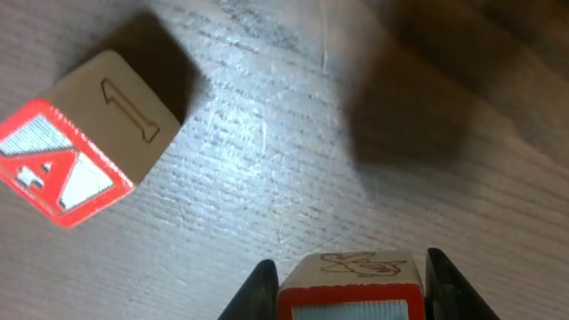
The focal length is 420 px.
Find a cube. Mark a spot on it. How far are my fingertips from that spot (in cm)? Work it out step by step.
Where the fingertips would meet: at (338, 290), depth ≈ 9.5 cm
Cube: at (72, 151), depth ≈ 9.5 cm
Ahead = object depth - fingertip depth = 9.5 - 9.5 = 0.0 cm
Right of the fingertips ≈ -6.1 cm
Down from the fingertips ≈ -3.1 cm
Straight-line distance = √(ahead² + right² + down²) = √(0.0² + (-6.1)² + (-3.1)²) = 6.8 cm
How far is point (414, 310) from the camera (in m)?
0.08
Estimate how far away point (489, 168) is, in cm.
12.7
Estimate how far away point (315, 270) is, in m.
0.09
